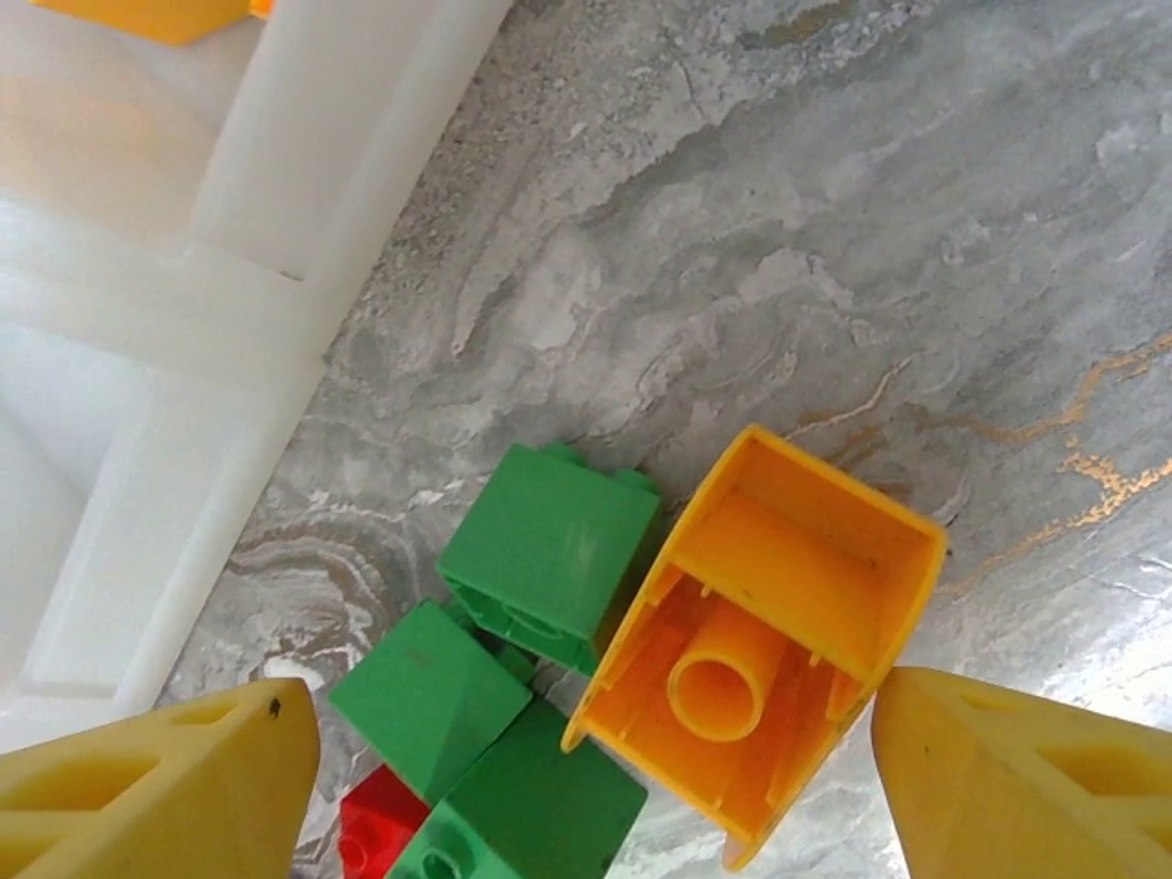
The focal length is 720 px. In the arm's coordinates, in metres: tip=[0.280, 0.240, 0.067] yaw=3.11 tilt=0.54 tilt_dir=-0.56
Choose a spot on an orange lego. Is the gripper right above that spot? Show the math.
Orange lego: at (779, 603)
Going straight down, the gripper lands at: (641, 661)
Error right in the picture ≈ 0.021 m
Error up in the picture ≈ 0.014 m
Picture right, in the arm's axes = (cos(yaw), sin(yaw)) = (cos(3.11), sin(3.11)) = (-1.000, 0.032)
Picture up, in the arm's axes = (-sin(yaw), cos(yaw)) = (-0.032, -1.000)
Move = error right × picture right + error up × picture up = 0.021 × (-1.000, 0.032) + 0.014 × (-0.032, -1.000) = (-0.021, -0.013) m
New position = tip + move = (0.280, 0.240) + (-0.021, -0.013) = (0.259, 0.227) m
Length of the move = √((-0.021)² + (-0.013)²) = 0.025 m
Lined up (within 0.02 m)? 0.025 ≥ 0.02, so no
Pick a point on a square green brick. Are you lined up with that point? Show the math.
Square green brick: at (546, 559)
Going straight down, the gripper lands at: (641, 661)
Error right in the picture ≈ -0.022 m
Error up in the picture ≈ 0.009 m
Picture right, in the arm's axes = (cos(yaw), sin(yaw)) = (cos(3.11), sin(3.11)) = (-1.000, 0.032)
Picture up, in the arm's axes = (-sin(yaw), cos(yaw)) = (-0.032, -1.000)
Move = error right × picture right + error up × picture up = -0.022 × (-1.000, 0.032) + 0.009 × (-0.032, -1.000) = (0.022, -0.010) m
New position = tip + move = (0.280, 0.240) + (0.022, -0.010) = (0.302, 0.230) m
Length of the move = √(0.022² + (-0.010)²) = 0.024 m
Lined up (within 0.02 m)? 0.024 ≥ 0.02, so no
